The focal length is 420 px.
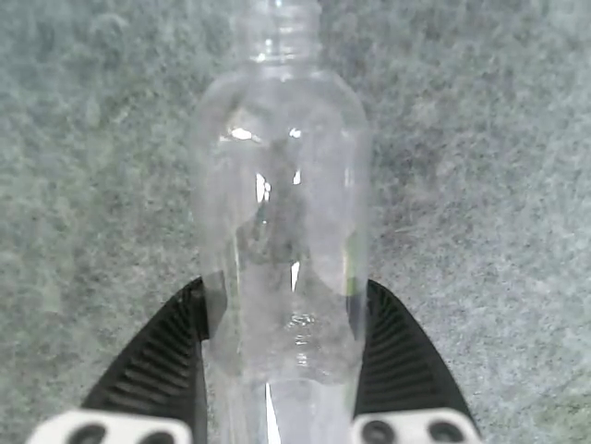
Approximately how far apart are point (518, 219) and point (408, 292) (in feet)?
0.148

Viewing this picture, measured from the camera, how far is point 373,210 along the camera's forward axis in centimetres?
13.3

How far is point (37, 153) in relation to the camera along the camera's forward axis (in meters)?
0.115

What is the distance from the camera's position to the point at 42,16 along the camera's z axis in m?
0.106

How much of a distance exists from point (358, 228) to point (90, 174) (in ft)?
0.264

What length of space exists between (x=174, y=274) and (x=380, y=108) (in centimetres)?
8.2

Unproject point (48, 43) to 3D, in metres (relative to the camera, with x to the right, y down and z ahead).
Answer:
(-0.066, -0.046, 0.108)

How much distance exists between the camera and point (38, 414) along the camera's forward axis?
0.139m

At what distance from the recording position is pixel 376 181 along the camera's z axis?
0.130 metres

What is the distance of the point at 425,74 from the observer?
12.5cm

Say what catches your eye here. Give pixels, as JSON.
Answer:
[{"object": "clear bottle", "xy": [282, 185]}]

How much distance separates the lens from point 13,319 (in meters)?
0.128

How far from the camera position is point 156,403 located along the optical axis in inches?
3.24

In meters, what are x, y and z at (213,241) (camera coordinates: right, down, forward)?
(-0.027, 0.006, 0.123)

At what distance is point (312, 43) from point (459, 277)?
9.2cm
